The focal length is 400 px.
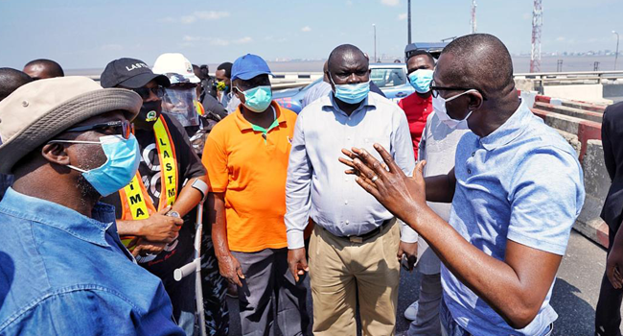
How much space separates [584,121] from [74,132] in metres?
6.13

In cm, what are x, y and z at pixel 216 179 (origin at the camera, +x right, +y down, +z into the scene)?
(-71, 8, 294)

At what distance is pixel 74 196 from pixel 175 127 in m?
1.42

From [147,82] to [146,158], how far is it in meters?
0.46

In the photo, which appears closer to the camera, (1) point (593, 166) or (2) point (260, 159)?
(2) point (260, 159)

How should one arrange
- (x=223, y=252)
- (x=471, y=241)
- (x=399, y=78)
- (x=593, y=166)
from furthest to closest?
(x=399, y=78)
(x=593, y=166)
(x=223, y=252)
(x=471, y=241)

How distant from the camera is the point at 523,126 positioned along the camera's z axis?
1.59m

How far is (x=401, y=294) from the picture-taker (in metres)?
3.98

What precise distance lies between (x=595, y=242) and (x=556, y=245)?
14.1ft

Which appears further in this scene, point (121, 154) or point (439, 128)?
point (439, 128)

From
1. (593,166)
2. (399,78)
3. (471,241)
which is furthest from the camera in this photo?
(399,78)

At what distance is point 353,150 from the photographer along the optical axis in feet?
5.06

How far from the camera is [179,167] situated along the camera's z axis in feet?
8.76

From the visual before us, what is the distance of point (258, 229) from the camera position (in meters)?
2.96

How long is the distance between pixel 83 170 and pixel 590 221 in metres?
5.58

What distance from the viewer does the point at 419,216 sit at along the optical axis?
1.48 m

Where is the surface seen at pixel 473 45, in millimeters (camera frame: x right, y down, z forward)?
(664, -499, 1619)

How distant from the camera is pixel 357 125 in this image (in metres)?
2.75

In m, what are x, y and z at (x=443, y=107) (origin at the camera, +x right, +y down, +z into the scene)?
(0.70, -0.32, 2.11)

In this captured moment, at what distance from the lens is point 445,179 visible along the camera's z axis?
222 cm

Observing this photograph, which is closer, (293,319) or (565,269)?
(293,319)

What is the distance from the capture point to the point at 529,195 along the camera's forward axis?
1.43m

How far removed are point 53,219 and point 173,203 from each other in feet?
4.48
